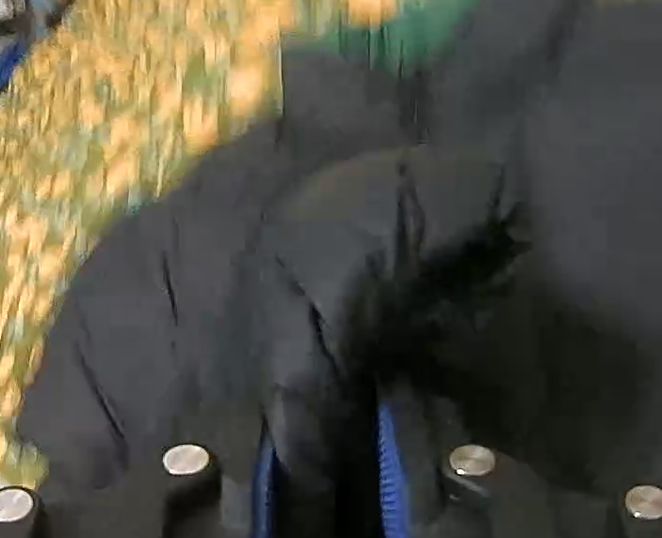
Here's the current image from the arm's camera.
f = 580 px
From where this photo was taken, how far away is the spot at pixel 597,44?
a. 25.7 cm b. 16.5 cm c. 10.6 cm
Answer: a
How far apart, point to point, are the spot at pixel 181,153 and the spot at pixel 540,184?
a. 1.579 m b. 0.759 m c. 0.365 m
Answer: c
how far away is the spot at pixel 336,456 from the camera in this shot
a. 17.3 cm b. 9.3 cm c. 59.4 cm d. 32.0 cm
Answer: b
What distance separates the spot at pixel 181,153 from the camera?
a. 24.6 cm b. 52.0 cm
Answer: b
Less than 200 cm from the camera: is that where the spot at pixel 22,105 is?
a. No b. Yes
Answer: b
